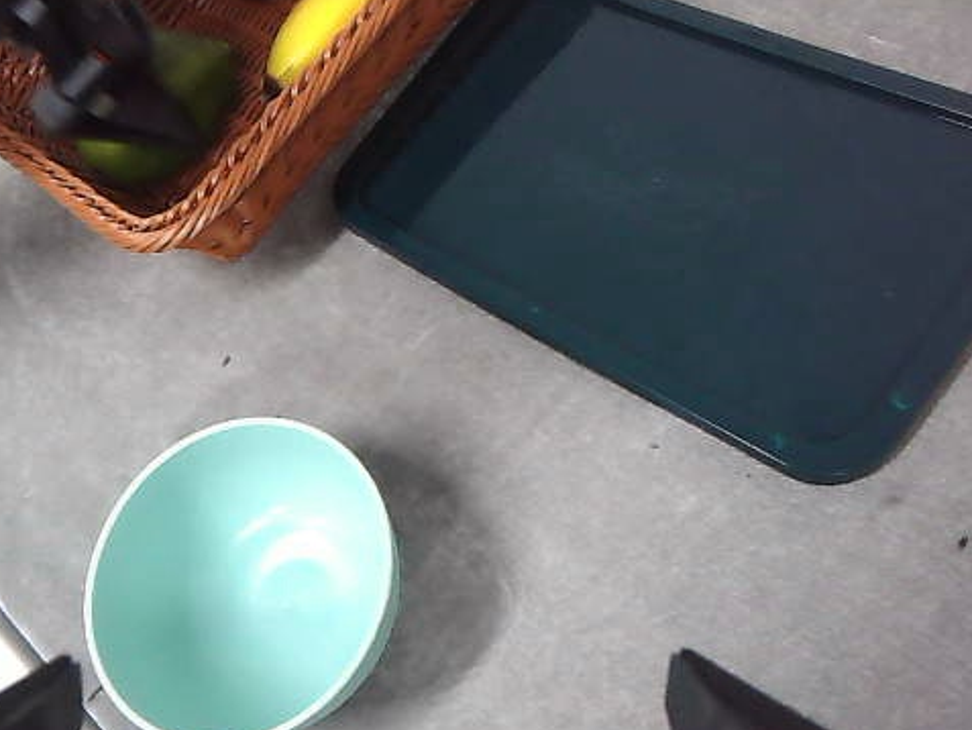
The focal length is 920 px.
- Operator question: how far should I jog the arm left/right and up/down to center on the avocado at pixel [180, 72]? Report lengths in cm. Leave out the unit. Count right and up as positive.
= [-9.5, 8.7]
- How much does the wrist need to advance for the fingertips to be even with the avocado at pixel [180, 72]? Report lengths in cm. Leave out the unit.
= 38.5
